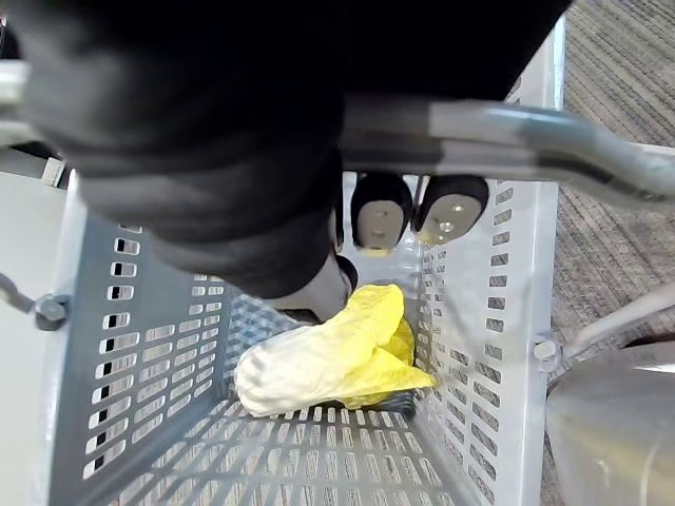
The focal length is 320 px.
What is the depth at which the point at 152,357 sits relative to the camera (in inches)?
9.16

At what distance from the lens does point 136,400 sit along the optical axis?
8.58 inches

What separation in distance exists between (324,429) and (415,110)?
0.288m

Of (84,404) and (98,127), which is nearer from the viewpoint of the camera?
(98,127)

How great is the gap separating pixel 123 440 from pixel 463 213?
246 mm

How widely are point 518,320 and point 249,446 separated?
0.222 metres

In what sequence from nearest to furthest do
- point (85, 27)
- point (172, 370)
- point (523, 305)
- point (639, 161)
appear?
1. point (85, 27)
2. point (639, 161)
3. point (523, 305)
4. point (172, 370)

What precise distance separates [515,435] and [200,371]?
0.841 feet

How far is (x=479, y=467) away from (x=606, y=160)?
7.73 inches

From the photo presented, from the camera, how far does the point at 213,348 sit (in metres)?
0.323

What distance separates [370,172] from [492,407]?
0.172 metres

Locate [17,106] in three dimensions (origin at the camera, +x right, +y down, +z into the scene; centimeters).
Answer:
(-6.4, -3.3, 6.4)

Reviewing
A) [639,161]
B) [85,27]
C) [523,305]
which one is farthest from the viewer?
[523,305]

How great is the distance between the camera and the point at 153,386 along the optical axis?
0.774 ft

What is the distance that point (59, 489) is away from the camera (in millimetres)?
163

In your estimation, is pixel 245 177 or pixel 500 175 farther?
pixel 500 175

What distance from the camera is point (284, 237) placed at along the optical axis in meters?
0.063

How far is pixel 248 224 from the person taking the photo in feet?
0.191

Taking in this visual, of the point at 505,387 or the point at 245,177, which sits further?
the point at 505,387

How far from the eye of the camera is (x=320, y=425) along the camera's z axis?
0.292 m

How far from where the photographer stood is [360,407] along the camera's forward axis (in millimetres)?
317

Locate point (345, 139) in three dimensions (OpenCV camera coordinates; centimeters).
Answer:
(0.3, -2.6, 6.6)

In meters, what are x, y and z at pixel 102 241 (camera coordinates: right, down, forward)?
(-0.129, -0.014, 0.182)
